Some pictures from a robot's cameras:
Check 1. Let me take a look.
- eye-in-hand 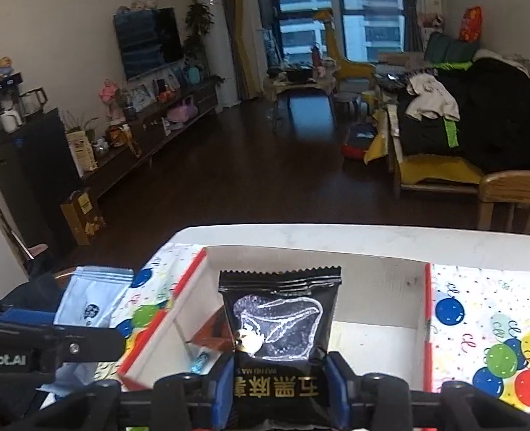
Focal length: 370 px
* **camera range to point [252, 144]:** 3.35 m
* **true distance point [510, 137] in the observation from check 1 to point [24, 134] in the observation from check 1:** 2.71 m
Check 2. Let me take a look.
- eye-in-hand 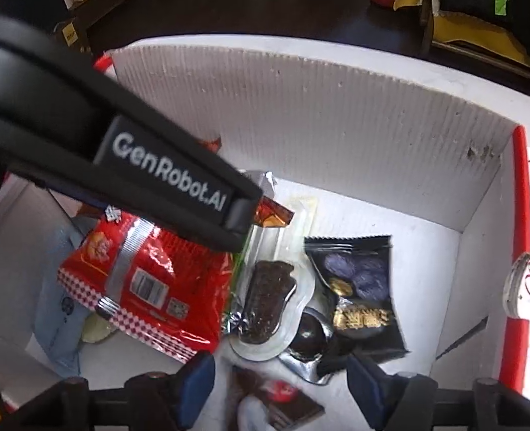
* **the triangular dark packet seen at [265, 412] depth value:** 0.19 m
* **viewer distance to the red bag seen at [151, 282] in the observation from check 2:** 0.18 m
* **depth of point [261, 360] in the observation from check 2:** 0.20 m
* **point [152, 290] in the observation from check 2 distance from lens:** 0.18 m
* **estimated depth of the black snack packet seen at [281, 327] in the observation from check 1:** 0.14 m
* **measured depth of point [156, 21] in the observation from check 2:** 2.22 m
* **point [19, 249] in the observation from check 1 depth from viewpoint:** 2.02 m
